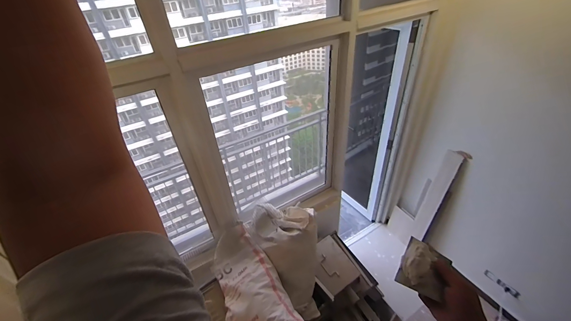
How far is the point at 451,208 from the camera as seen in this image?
203.7cm

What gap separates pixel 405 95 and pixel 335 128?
2.288 feet

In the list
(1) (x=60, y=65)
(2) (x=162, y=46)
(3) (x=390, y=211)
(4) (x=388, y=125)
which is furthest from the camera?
(3) (x=390, y=211)

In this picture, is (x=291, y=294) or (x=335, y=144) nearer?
(x=291, y=294)

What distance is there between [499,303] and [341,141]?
1.751m

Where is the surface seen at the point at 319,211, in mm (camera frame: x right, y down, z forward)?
(254, 388, 1929)

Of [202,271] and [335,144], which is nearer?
[202,271]

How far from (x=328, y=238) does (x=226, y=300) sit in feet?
2.305

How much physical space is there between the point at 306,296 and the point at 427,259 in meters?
1.131

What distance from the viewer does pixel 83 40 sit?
8.30 inches

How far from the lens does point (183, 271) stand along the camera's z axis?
0.689 feet

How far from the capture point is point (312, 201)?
1.899 meters

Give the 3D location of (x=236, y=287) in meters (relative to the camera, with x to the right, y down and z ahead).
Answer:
(-0.260, 0.680, 1.369)

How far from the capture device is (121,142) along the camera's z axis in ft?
0.798

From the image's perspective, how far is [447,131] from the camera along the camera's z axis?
6.061ft

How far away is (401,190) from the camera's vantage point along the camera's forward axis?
7.933ft

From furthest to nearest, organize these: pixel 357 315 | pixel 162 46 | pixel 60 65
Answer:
pixel 357 315 → pixel 162 46 → pixel 60 65

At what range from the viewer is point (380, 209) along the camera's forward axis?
8.761 feet

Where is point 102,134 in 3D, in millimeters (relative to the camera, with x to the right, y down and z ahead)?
(-161, -23, 226)

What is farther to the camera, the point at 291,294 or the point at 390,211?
the point at 390,211

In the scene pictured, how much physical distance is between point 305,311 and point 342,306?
0.450 m

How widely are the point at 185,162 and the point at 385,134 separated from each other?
1.666 metres

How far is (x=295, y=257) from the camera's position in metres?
1.510
